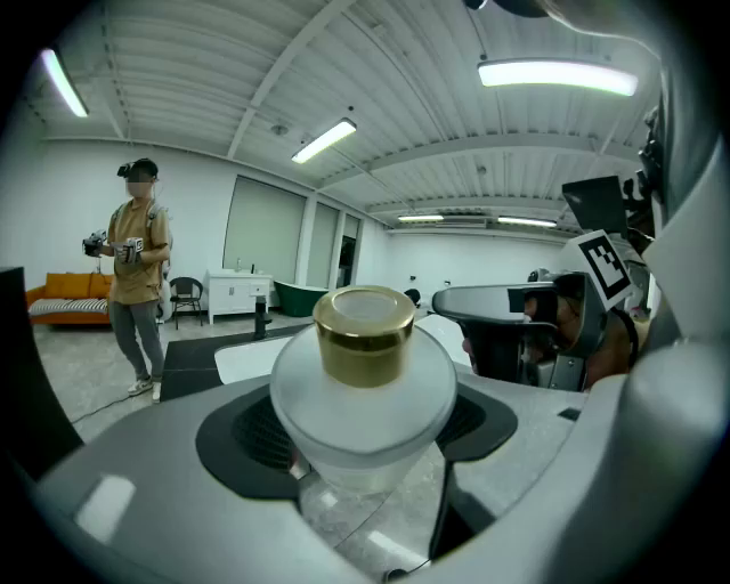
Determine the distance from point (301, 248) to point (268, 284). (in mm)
Approx. 1217 mm
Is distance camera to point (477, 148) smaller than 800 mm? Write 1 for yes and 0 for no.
0
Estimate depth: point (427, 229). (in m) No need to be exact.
Approx. 4.56 m
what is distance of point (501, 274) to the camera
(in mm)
Approx. 3699 mm
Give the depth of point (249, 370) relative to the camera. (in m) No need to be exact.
Approx. 0.47 m
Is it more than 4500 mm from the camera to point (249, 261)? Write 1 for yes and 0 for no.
0
